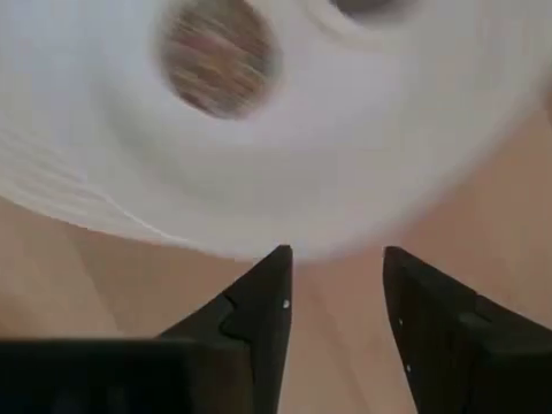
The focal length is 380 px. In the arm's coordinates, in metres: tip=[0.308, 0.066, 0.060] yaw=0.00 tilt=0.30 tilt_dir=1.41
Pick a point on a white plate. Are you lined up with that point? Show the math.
White plate: pixel (396, 99)
Going straight down, the gripper lands at: (322, 234)
Error right in the picture ≈ 0.034 m
Error up in the picture ≈ 0.063 m
Picture right, in the arm's axes = (cos(yaw), sin(yaw)) = (cos(0.00), sin(0.00)) = (1.000, 0.000)
Picture up, in the arm's axes = (-sin(yaw), cos(yaw)) = (0.000, 1.000)
Move = error right × picture right + error up × picture up = 0.034 × (1.000, 0.000) + 0.063 × (0.000, 1.000) = (0.034, 0.063) m
Goal = tip + move = (0.308, 0.066) + (0.034, 0.063) = (0.342, 0.129) m
Distance to move = √(0.034² + 0.063²) = 0.072 m
Lined up (within 0.02 m)? 0.072 ≥ 0.02, so no
